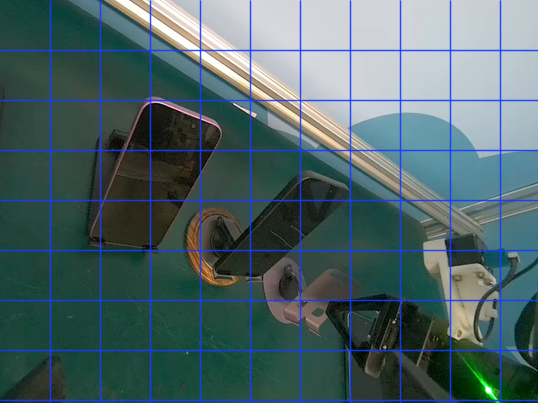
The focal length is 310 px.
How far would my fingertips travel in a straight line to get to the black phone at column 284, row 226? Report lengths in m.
About 0.216 m.
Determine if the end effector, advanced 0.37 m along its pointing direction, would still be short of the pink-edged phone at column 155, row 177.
Nope.
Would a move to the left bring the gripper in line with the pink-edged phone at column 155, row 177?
Yep.
